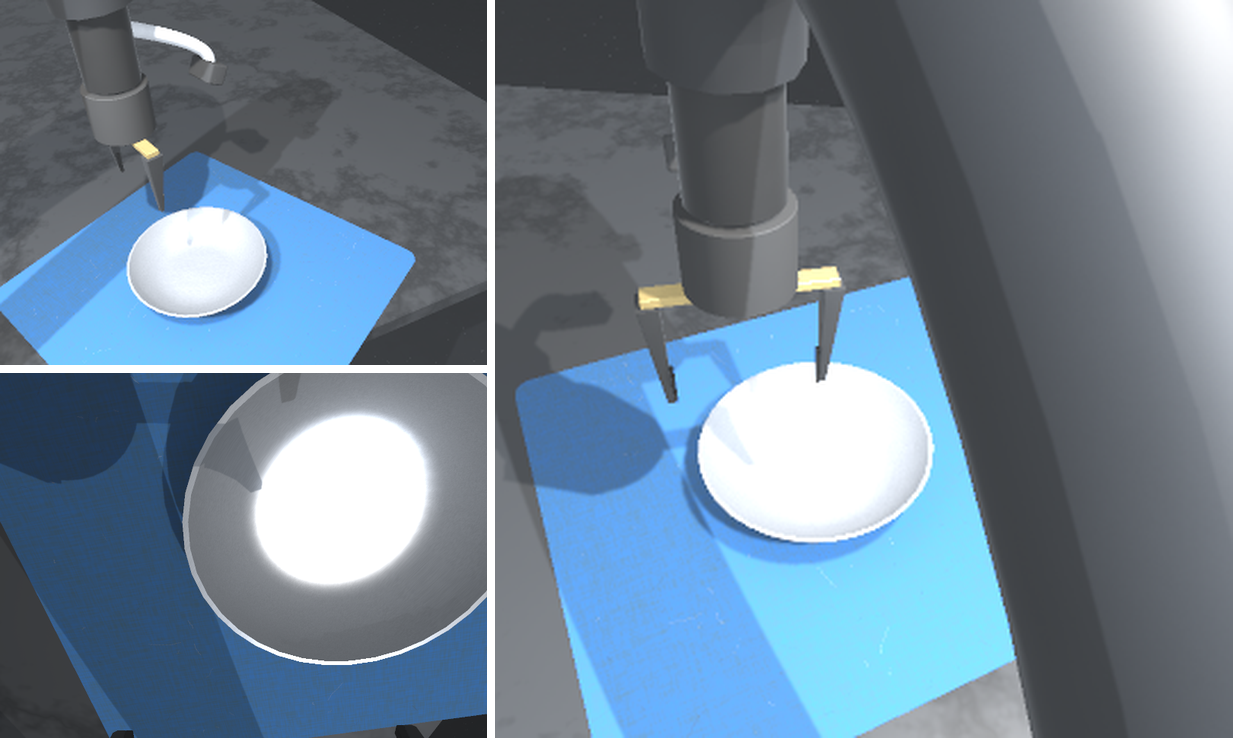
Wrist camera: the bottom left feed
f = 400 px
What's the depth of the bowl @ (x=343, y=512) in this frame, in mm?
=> 240 millimetres from the camera.
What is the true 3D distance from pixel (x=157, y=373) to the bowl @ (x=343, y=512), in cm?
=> roughly 13.1 centimetres
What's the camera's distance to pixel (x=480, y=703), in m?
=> Somewhere near 0.319 metres.
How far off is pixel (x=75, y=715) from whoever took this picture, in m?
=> 0.324 metres or so.
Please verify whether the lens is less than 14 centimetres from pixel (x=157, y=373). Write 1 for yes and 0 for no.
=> 0
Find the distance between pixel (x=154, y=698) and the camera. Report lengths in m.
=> The camera is 0.314 metres from pixel (x=154, y=698).
